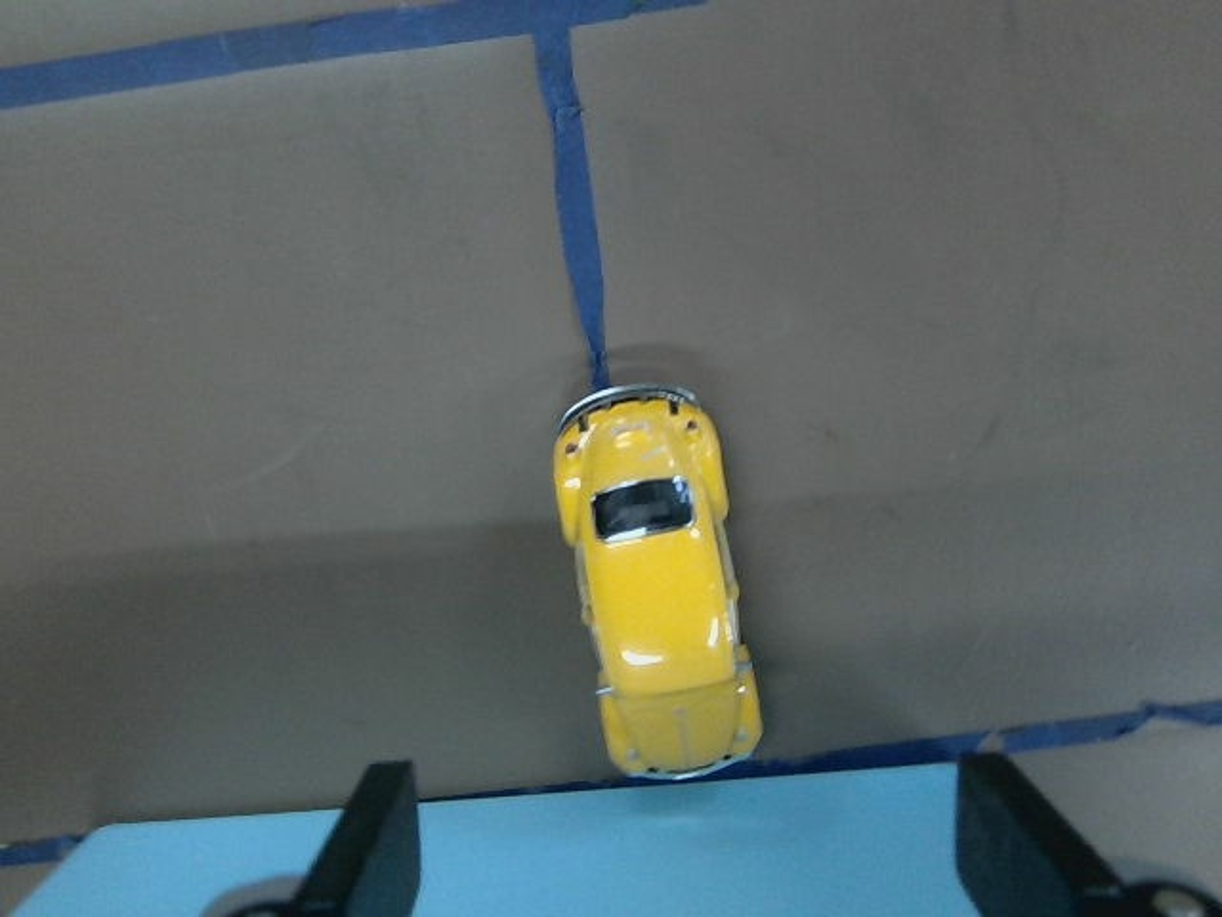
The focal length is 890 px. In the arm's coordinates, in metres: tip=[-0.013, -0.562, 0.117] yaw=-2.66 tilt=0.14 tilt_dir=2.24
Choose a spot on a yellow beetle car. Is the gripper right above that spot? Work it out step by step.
Yellow beetle car: pixel (642, 501)
Spot straight below the gripper: (650, 598)
Offset right in the image ≈ -0.002 m
Offset up in the image ≈ 0.026 m
Image right, in the arm's axes = (cos(yaw), sin(yaw)) = (cos(-2.66), sin(-2.66)) = (-0.886, -0.463)
Image up, in the arm's axes = (-sin(yaw), cos(yaw)) = (0.463, -0.886)
Move = offset right × image right + offset up × image up = -0.002 × (-0.886, -0.463) + 0.026 × (0.463, -0.886) = (0.014, -0.022) m
Goal = tip + move = (-0.013, -0.562) + (0.014, -0.022) = (0.001, -0.584) m
Distance to move = √(0.014² + (-0.022)²) = 0.026 m
Lined up (within 0.02 m)? 0.026 ≥ 0.02, so no
